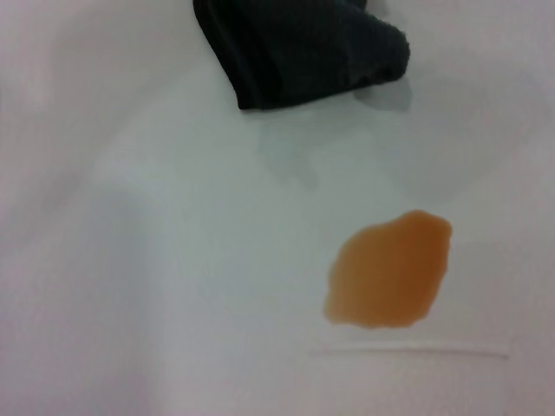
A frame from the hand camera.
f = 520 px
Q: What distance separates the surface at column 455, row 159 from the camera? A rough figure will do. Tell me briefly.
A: Around 266 millimetres.
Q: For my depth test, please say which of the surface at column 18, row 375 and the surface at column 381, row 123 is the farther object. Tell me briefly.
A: The surface at column 381, row 123.
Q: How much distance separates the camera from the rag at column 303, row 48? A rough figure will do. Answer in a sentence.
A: The rag at column 303, row 48 sits about 269 millimetres away.
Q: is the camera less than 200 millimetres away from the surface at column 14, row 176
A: nope
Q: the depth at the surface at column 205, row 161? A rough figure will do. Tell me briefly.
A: Depth: 261 millimetres.
